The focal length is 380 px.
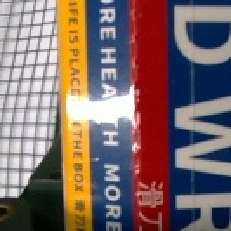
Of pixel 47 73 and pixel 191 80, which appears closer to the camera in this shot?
pixel 191 80

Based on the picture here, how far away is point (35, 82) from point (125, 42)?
0.932 feet

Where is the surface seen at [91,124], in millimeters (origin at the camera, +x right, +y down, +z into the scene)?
(-4, 2, 68)

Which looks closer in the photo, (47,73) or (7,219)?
(7,219)

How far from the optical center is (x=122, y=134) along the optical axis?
0.07m

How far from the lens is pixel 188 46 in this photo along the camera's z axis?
63 mm

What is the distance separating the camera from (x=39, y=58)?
1.129 feet

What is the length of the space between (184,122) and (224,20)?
1.9 cm

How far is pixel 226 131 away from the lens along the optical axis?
0.06 meters

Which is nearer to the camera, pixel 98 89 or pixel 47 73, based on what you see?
pixel 98 89

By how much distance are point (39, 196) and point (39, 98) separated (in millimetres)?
263

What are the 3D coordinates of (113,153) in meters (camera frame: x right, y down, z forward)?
(0.000, 0.007, 0.067)

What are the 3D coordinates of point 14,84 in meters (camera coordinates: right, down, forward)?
(-0.088, -0.028, 0.351)

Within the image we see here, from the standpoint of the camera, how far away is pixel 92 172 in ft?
0.23

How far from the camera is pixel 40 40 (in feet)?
1.14

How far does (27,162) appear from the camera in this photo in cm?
32.7

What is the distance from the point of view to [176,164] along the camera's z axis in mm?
65

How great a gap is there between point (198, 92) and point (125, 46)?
15 mm

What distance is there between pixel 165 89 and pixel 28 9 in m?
0.33

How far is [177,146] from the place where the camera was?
0.07m
